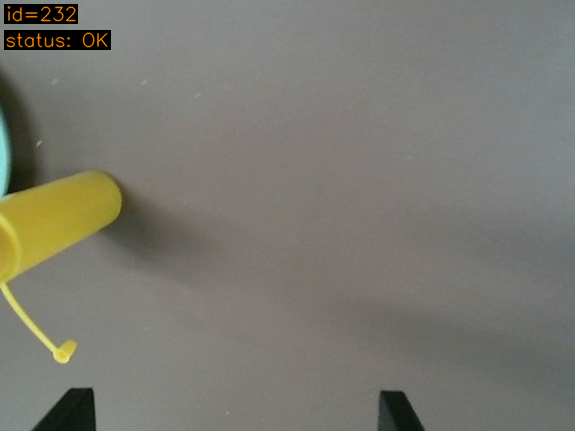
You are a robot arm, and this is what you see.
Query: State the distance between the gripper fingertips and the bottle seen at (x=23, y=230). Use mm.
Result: 193
